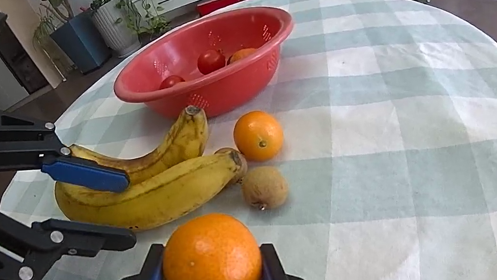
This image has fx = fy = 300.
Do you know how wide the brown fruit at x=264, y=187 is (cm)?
~2.8 cm

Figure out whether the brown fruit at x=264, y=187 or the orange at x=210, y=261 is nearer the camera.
the orange

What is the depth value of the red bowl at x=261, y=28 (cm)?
~30.5 cm

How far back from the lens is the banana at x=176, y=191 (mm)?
~182 mm

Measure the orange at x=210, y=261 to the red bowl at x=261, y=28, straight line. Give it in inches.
~11.6 in

